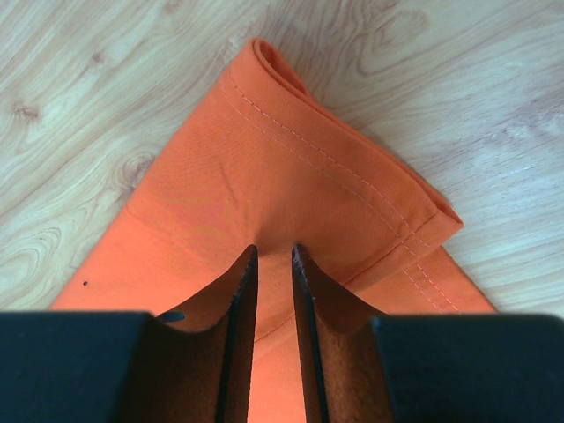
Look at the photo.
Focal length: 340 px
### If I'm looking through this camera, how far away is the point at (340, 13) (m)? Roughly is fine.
It's about 0.11 meters away.

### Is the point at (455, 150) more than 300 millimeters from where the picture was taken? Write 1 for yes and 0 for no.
0

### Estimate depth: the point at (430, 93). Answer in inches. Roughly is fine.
That's 4 inches.

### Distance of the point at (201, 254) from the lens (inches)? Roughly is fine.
The point at (201, 254) sits about 7 inches away.

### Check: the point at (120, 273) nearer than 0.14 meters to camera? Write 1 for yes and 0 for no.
0

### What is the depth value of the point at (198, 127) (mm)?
Its depth is about 140 millimeters.

